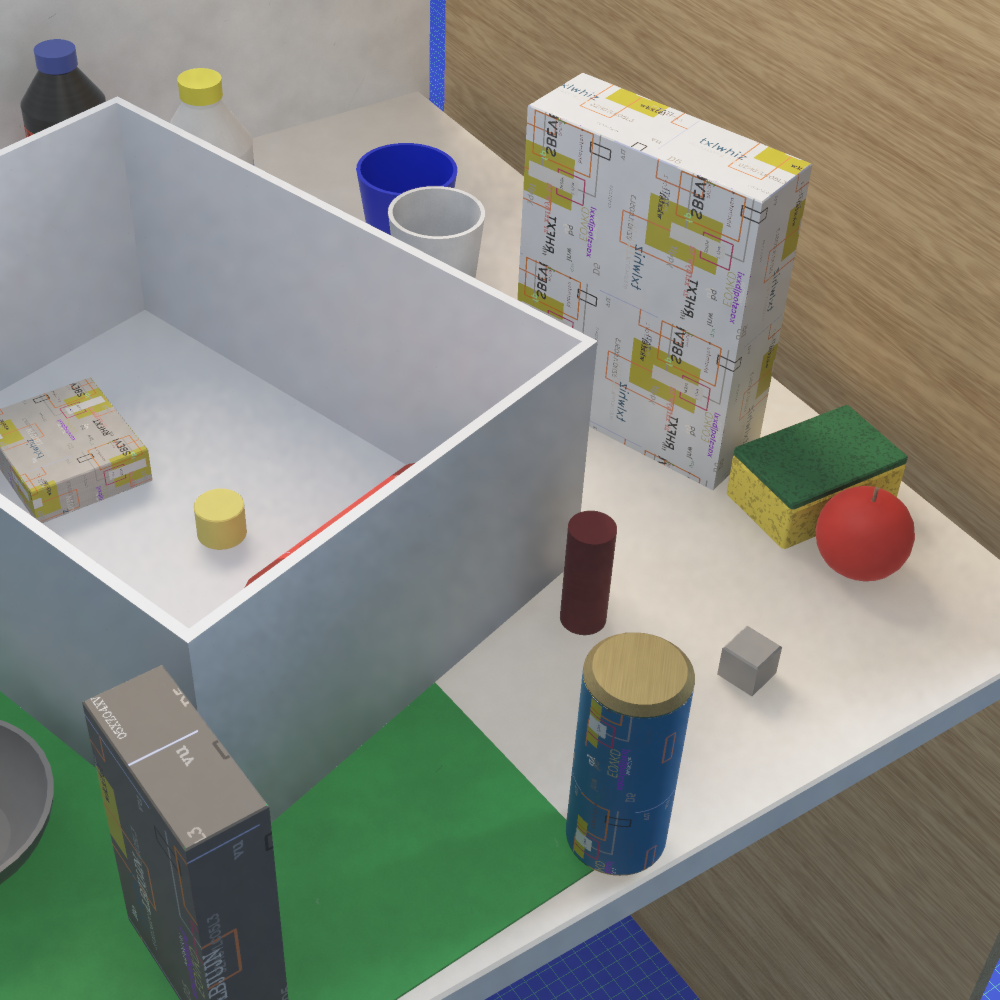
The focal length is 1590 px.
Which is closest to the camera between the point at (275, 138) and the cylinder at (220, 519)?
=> The cylinder at (220, 519)
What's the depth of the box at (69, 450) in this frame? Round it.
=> 100cm
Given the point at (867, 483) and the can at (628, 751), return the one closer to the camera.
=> The can at (628, 751)
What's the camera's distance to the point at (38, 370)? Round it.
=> 111cm
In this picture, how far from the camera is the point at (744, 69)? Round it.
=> 111cm
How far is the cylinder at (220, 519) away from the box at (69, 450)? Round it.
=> 12cm
